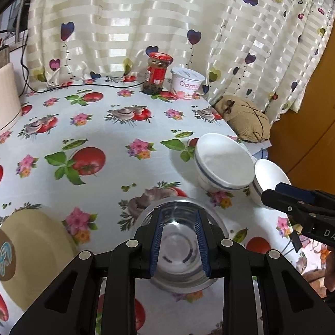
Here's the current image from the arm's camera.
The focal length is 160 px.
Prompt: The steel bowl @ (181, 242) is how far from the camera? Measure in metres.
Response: I'd say 0.212 meters.

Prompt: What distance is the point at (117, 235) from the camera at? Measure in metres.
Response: It's about 0.199 meters away.

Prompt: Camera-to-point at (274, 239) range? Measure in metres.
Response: Roughly 0.239 meters.

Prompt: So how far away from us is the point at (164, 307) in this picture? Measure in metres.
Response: It's roughly 0.147 meters from the lens.

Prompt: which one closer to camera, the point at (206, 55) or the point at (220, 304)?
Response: The point at (220, 304), it seems.

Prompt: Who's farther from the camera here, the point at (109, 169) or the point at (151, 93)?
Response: The point at (151, 93).

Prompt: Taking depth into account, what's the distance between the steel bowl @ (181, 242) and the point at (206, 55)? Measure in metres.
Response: approx 0.576 meters

